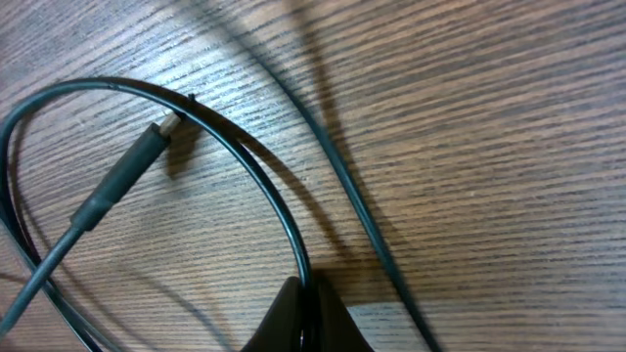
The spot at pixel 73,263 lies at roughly 13.2 centimeters from the camera.
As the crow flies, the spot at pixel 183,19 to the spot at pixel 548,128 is 8.9 centimeters.
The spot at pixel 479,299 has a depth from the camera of 8.2 centimeters.
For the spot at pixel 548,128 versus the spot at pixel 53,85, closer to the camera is the spot at pixel 548,128.
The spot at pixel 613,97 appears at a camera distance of 6.0 centimeters.
